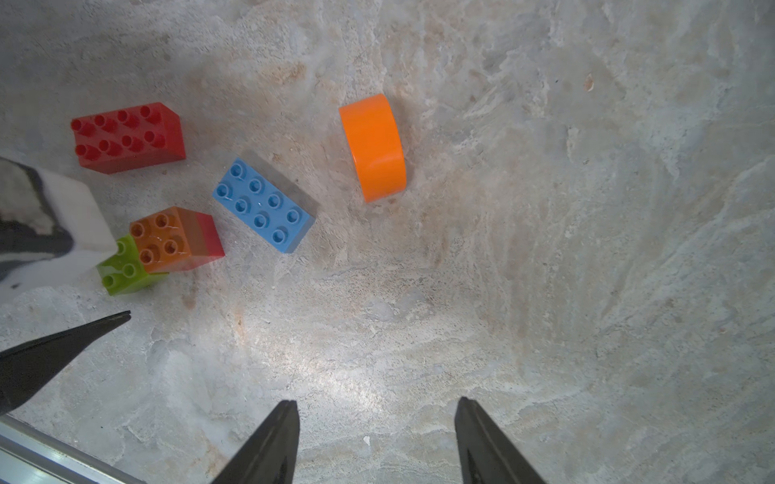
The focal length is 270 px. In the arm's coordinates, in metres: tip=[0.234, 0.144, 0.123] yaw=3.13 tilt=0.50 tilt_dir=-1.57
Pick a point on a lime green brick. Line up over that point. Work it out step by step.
Lime green brick: pixel (125, 276)
Where the gripper would land: (378, 332)
Offset right in the picture ≈ -0.177 m
Offset up in the picture ≈ 0.040 m
Picture right, in the arm's axes = (cos(yaw), sin(yaw)) = (cos(3.13), sin(3.13)) = (-1.000, 0.012)
Picture up, in the arm's axes = (-sin(yaw), cos(yaw)) = (-0.012, -1.000)
Move = offset right · picture right + offset up · picture up = -0.177 · (-1.000, 0.012) + 0.040 · (-0.012, -1.000) = (0.177, -0.042) m
Goal = tip + move = (0.234, 0.144) + (0.177, -0.042) = (0.411, 0.102) m
Length of the move = √(0.177² + (-0.042)²) = 0.182 m
Lined up before moving (within 0.02 m)? 0.182 ≥ 0.02, so no
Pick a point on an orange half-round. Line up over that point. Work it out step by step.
Orange half-round: pixel (367, 116)
Where the gripper would land: (378, 332)
Offset right in the picture ≈ -0.008 m
Offset up in the picture ≈ 0.136 m
Picture right, in the arm's axes = (cos(yaw), sin(yaw)) = (cos(3.13), sin(3.13)) = (-1.000, 0.012)
Picture up, in the arm's axes = (-sin(yaw), cos(yaw)) = (-0.012, -1.000)
Move = offset right · picture right + offset up · picture up = -0.008 · (-1.000, 0.012) + 0.136 · (-0.012, -1.000) = (0.006, -0.136) m
Goal = tip + move = (0.234, 0.144) + (0.006, -0.136) = (0.240, 0.008) m
Length of the move = √(0.006² + (-0.136)²) = 0.136 m
Lined up before moving (within 0.02 m)? 0.136 ≥ 0.02, so no
